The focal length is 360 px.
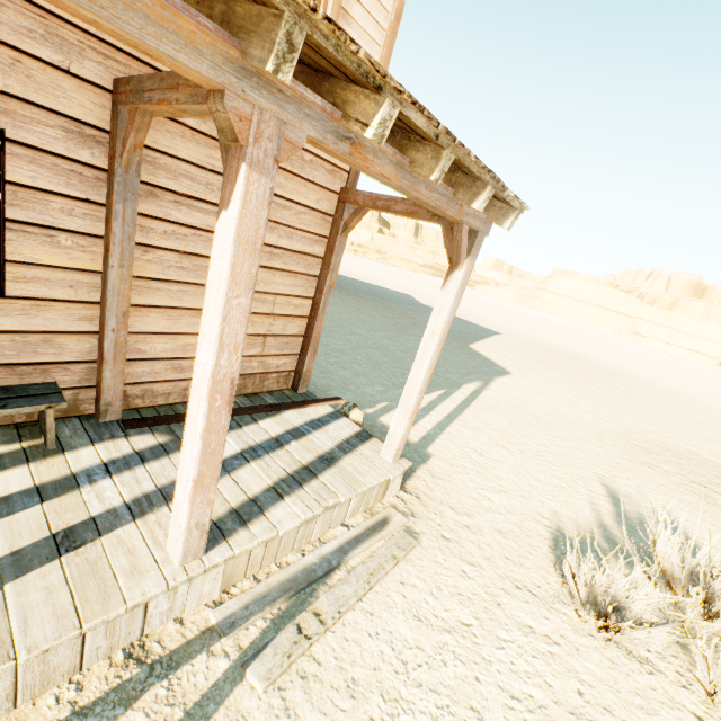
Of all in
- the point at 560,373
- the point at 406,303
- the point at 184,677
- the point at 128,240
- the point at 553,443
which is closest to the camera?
the point at 184,677

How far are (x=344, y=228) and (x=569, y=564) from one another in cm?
439

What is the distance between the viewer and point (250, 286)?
6.17 ft

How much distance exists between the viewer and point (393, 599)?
9.84 feet

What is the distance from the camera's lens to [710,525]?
6.00 metres

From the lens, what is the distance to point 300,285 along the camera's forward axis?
4.65 metres

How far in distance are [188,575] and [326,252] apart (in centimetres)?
373

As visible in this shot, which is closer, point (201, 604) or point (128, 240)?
point (201, 604)

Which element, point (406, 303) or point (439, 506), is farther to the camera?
point (406, 303)

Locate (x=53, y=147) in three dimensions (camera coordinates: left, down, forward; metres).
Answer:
(2.17, -1.51, 2.55)

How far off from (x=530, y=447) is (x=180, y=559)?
21.0 ft

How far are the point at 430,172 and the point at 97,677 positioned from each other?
3.52 metres

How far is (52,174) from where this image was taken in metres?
2.60

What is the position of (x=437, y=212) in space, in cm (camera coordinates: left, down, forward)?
(-64, -124, 301)

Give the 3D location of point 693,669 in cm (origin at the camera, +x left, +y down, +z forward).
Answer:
(-296, 275, 320)

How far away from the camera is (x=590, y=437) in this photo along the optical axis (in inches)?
337

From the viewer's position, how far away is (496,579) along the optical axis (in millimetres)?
3531

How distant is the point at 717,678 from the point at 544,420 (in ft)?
19.9

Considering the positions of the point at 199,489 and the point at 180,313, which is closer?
the point at 199,489

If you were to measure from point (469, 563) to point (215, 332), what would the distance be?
3362mm

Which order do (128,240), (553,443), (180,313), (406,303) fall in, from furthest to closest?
(406,303) → (553,443) → (180,313) → (128,240)

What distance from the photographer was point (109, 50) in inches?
101

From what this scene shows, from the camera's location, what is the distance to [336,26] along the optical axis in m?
1.34
